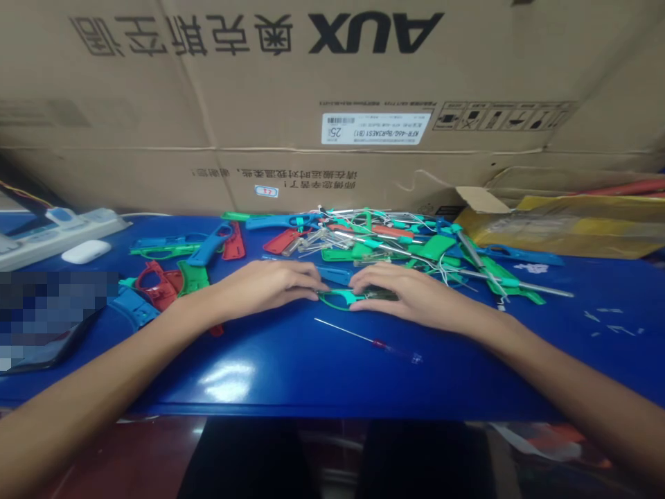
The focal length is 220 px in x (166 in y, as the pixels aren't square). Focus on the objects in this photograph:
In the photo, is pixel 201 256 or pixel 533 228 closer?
pixel 201 256

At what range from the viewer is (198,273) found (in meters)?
0.316

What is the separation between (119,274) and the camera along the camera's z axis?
11.87 inches

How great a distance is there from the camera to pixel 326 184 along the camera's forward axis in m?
0.400

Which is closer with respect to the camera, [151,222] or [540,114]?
[540,114]

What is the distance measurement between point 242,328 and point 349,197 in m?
0.341

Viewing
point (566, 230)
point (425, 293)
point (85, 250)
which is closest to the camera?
point (425, 293)

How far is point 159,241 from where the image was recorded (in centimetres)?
37.0

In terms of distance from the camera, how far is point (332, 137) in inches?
12.85

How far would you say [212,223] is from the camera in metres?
0.417

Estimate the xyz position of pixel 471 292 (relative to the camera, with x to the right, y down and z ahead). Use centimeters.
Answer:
(19.7, 8.2, 34.5)

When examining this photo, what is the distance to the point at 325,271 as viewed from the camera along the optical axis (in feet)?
1.131

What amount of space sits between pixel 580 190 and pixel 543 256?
0.165 metres

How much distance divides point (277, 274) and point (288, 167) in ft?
0.833

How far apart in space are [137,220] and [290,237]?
0.327m

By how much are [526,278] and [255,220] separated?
0.479m

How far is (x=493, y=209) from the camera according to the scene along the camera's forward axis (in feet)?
1.210

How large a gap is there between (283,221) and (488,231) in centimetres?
35.7

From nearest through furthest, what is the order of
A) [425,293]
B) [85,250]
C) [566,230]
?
1. [425,293]
2. [85,250]
3. [566,230]

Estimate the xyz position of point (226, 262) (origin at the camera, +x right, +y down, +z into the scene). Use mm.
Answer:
(-176, 28, 350)

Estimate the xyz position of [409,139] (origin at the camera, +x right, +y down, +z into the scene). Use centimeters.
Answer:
(11.0, -21.2, 33.8)

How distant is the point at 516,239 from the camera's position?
40.8 centimetres

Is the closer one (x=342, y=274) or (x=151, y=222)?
(x=342, y=274)
